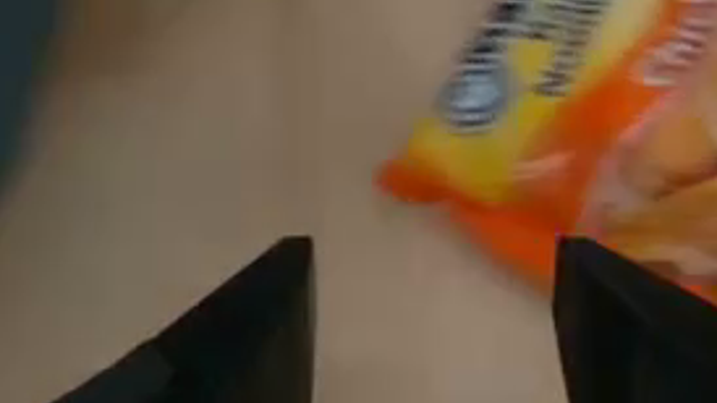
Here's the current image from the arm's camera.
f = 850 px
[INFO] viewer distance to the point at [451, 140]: 9.3 in
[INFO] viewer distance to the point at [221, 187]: 10.5 in
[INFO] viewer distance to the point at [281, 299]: 3.4 in
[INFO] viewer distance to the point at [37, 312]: 10.2 in
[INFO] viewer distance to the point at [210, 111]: 11.1 in
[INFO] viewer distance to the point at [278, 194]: 10.4 in
